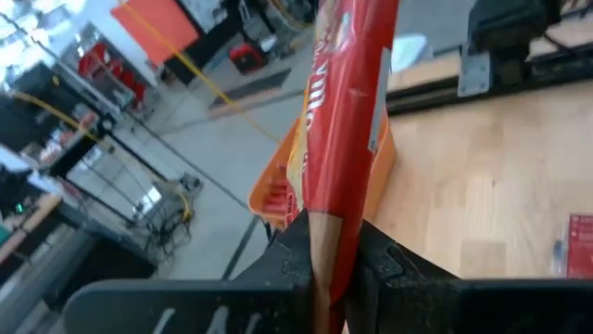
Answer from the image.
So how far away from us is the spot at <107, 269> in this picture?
2.01 m.
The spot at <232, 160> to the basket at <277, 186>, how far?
2.40 m.
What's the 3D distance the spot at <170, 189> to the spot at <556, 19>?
2.90 m.
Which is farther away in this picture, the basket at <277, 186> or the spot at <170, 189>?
The spot at <170, 189>.
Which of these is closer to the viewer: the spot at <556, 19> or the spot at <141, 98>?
The spot at <556, 19>.
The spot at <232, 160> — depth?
2.84 m.
